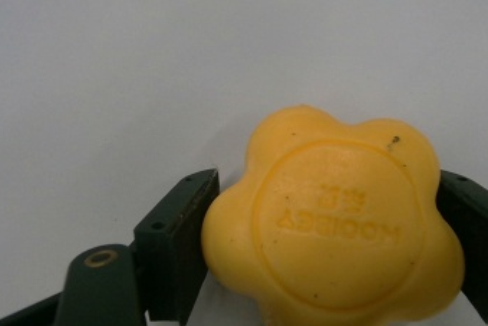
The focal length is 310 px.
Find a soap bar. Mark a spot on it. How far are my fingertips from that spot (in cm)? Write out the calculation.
Where the fingertips would meet: at (318, 190), depth: about 11.2 cm
Soap bar: at (329, 240), depth: about 6.1 cm
Ahead = object depth - fingertip depth = 6.1 - 11.2 = -5.1 cm
Right of the fingertips: about -0.3 cm
Down from the fingertips: about 0.7 cm
Total distance = sqrt(ahead^2 + right^2 + down^2) = sqrt((-5.1)^2 + (-0.3)^2 + 0.7^2) = 5.2 cm
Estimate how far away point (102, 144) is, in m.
0.11
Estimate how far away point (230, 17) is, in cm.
12.4
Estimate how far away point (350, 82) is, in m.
0.12
